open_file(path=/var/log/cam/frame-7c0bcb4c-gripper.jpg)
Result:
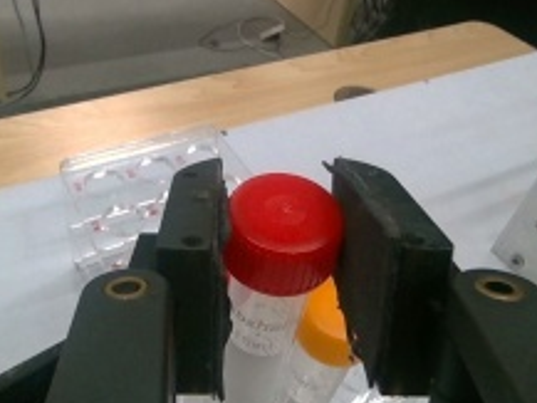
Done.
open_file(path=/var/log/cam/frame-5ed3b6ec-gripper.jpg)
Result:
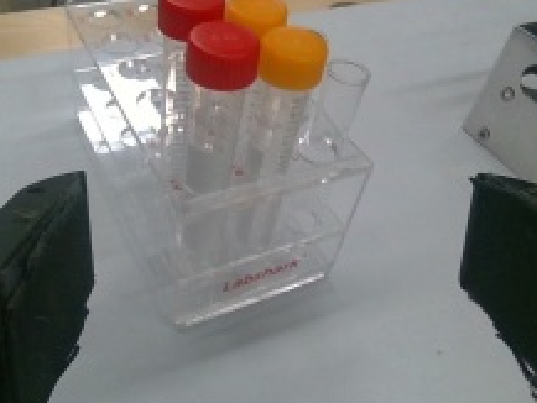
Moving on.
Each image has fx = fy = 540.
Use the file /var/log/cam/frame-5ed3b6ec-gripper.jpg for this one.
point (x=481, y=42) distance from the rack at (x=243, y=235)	0.34 metres.
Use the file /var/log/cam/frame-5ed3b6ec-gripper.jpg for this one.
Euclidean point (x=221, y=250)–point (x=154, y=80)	0.08 metres.
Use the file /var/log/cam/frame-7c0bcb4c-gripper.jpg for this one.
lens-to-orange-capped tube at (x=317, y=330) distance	0.12 metres.
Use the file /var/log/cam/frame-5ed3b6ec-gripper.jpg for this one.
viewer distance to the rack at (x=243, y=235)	0.20 metres.
